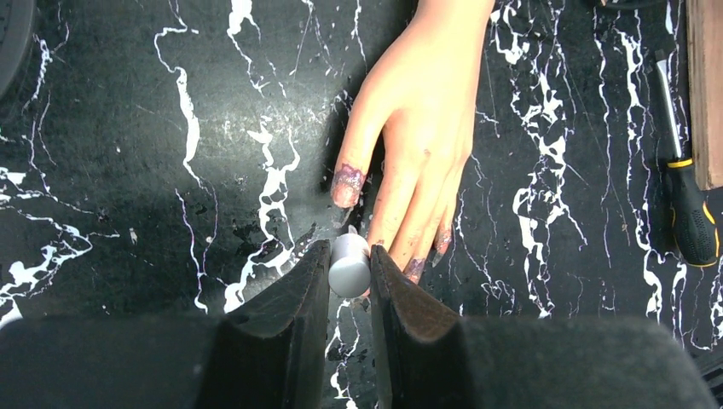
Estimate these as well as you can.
camera depth of the surface at x=436, y=64 - 199 mm
Euclidean distance the surface at x=436, y=64 to the surface at x=610, y=187 - 220 mm
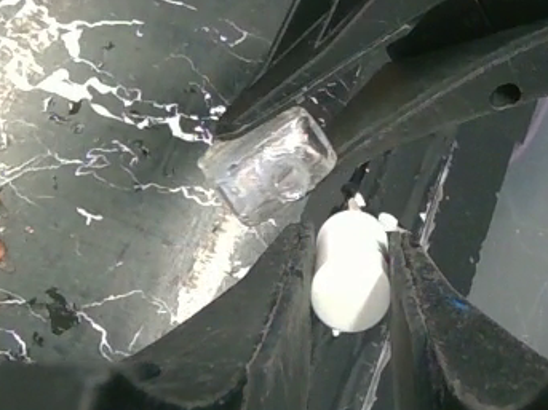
camera depth of the surface at x=384, y=267 - 132 mm
Euclidean distance the surface at x=457, y=133 to the surface at x=154, y=367 - 511 mm
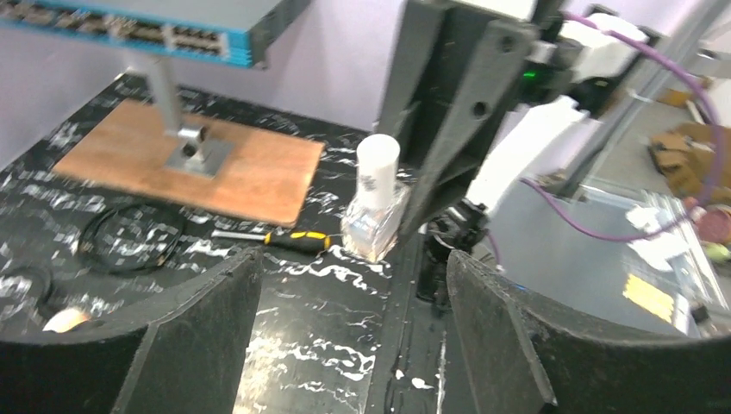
camera depth of the surface at x=582, y=333 - 67 mm
Euclidean distance the surface at x=573, y=253 to the surface at x=687, y=331 - 214 mm
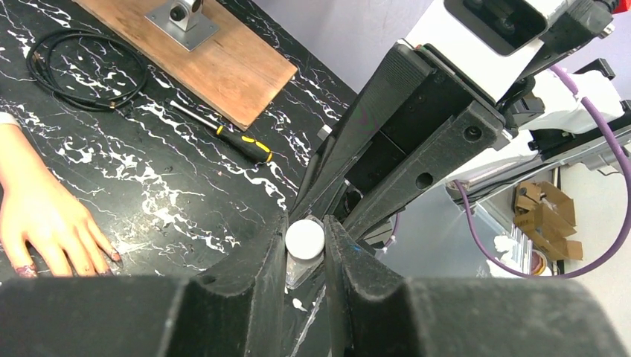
camera depth of the surface at x=232, y=232 - 514 mm
Euclidean distance the surface at x=232, y=232 to the surface at x=27, y=112 - 328 mm
